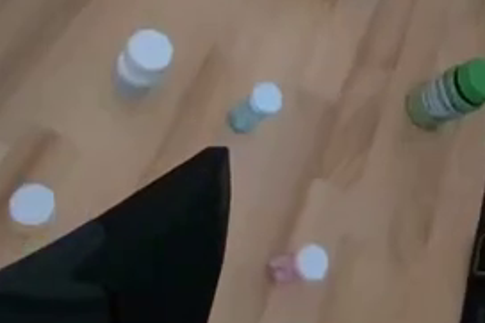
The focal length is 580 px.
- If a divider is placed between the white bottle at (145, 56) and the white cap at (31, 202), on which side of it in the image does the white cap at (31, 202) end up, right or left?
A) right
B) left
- B
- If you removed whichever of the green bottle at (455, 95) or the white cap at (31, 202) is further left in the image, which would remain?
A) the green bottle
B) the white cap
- A
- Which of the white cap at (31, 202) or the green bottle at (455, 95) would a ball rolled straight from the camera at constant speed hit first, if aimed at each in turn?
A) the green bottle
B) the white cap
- B
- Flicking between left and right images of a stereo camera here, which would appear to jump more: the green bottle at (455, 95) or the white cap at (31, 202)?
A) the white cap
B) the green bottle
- A
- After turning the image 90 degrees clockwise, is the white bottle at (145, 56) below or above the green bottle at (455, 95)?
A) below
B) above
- B
